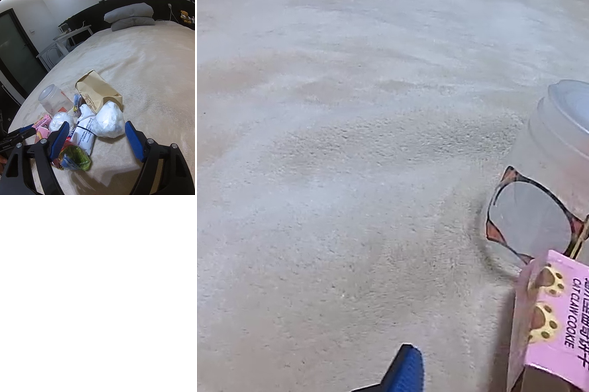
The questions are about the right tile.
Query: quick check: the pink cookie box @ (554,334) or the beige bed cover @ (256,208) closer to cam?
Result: The pink cookie box
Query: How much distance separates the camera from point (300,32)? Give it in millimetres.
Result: 323 millimetres
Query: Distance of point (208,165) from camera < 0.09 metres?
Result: Nope
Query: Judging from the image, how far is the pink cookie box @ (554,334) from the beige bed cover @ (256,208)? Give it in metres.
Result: 0.128 metres
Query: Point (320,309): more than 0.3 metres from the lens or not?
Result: Nope
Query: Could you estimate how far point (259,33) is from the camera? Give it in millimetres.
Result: 315 millimetres
